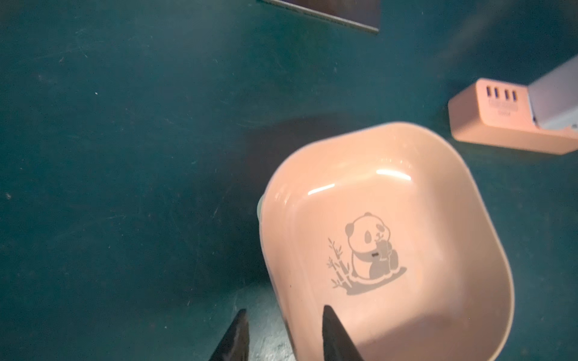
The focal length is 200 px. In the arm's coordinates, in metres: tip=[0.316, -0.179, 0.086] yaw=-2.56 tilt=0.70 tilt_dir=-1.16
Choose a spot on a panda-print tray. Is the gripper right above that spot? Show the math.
Panda-print tray: pixel (380, 242)
Going straight down, the gripper lands at: (278, 295)
Offset right in the image ≈ 0.084 m
Offset up in the image ≈ 0.029 m
Image right, in the arm's axes = (cos(yaw), sin(yaw)) = (cos(-2.56), sin(-2.56)) = (-0.836, -0.549)
Image up, in the arm's axes = (-sin(yaw), cos(yaw)) = (0.549, -0.836)
Move = offset right × image right + offset up × image up = 0.084 × (-0.836, -0.549) + 0.029 × (0.549, -0.836) = (-0.054, -0.070) m
New position = tip + move = (0.316, -0.179) + (-0.054, -0.070) = (0.262, -0.249) m
Distance to move = √((-0.054)² + (-0.070)²) = 0.088 m
Lined up (within 0.02 m)? 0.088 ≥ 0.02, so no
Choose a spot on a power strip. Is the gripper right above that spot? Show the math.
Power strip: pixel (490, 109)
Going straight down, the gripper lands at: (278, 295)
Offset right in the image ≈ 0.207 m
Offset up in the image ≈ 0.145 m
Image right, in the arm's axes = (cos(yaw), sin(yaw)) = (cos(-2.56), sin(-2.56)) = (-0.836, -0.549)
Image up, in the arm's axes = (-sin(yaw), cos(yaw)) = (0.549, -0.836)
Move = offset right × image right + offset up × image up = 0.207 × (-0.836, -0.549) + 0.145 × (0.549, -0.836) = (-0.093, -0.235) m
New position = tip + move = (0.316, -0.179) + (-0.093, -0.235) = (0.223, -0.414) m
Distance to move = √((-0.093)² + (-0.235)²) = 0.253 m
Lined up (within 0.02 m)? 0.253 ≥ 0.02, so no
